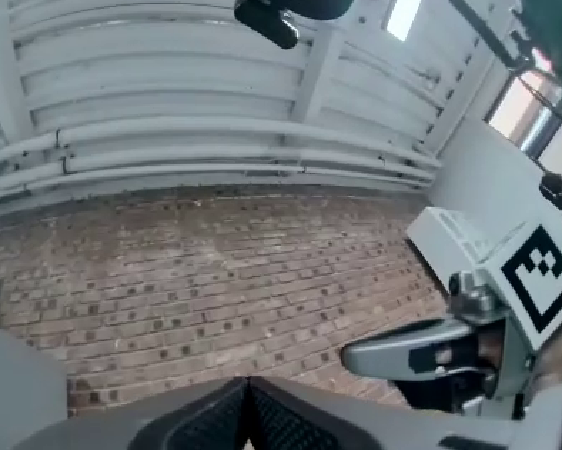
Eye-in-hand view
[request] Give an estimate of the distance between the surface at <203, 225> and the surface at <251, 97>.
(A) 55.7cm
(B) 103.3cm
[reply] B
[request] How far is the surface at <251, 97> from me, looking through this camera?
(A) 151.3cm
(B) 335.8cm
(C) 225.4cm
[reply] A
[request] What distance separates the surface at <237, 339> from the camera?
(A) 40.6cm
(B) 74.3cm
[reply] B
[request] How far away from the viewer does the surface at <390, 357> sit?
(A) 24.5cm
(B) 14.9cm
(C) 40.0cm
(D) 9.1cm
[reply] B
